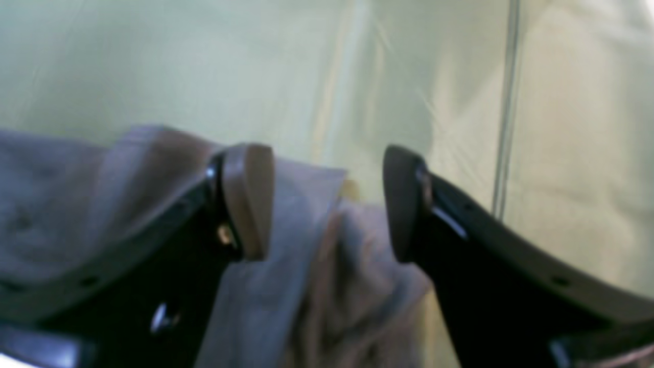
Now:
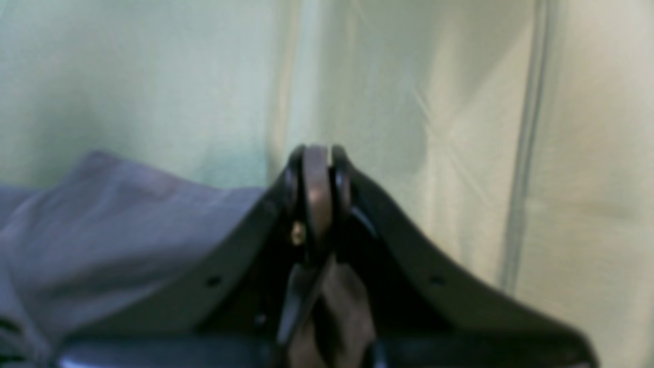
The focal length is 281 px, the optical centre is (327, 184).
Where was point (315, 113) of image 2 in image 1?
[351, 110]
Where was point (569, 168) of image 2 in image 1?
[536, 161]
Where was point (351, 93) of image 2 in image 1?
[378, 98]
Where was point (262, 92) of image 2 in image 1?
[311, 92]
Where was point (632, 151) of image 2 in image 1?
[580, 152]
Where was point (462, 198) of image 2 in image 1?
[459, 178]
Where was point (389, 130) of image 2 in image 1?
[406, 125]
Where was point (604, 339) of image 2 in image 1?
hidden
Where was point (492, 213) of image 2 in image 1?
[482, 190]
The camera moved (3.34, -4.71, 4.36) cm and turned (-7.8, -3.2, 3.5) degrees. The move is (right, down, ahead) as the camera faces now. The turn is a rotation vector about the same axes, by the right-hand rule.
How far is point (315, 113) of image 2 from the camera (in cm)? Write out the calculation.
In image 1: (351, 110)
Lens distortion: small
Without the rotation = (351, 110) rotated by (7.8, 3.2, -3.5) degrees = (362, 65)
Parallax in y = 65 - 113 = -48 px
Pixels from centre = 65 - 184 = -119 px
Depth = (focal length * move down - pixels from centre * move ahead) / parallax = (281 * (-4.71) - (-119) * 4.36) / (-48) = (-1323.51 - (-518.84)) / (-48) = -804.67 / (-48) = 16.8 cm
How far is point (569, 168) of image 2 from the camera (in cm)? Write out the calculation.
In image 1: (536, 161)
Lens distortion: small
Without the rotation = (536, 161) rotated by (7.8, 3.2, -3.5) degrees = (564, 106)
Parallax in y = 106 - 168 = -62 px
Pixels from centre = 106 - 184 = -78 px
Depth = (focal length * move down - pixels from centre * move ahead) / parallax = (281 * (-4.71) - (-78) * 4.36) / (-62) = (-1323.51 - (-340.08)) / (-62) = -983.43 / (-62) = 15.9 cm
